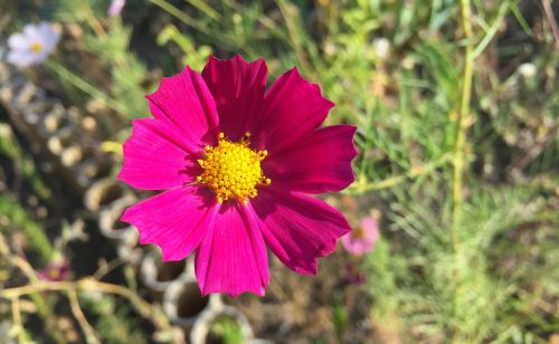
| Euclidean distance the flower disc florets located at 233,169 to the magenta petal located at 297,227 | 0.023 m |
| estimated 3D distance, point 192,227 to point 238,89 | 0.037 m |
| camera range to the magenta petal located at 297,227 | 0.201 m |
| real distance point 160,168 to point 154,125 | 0.011 m |
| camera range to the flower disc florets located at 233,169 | 0.208 m |
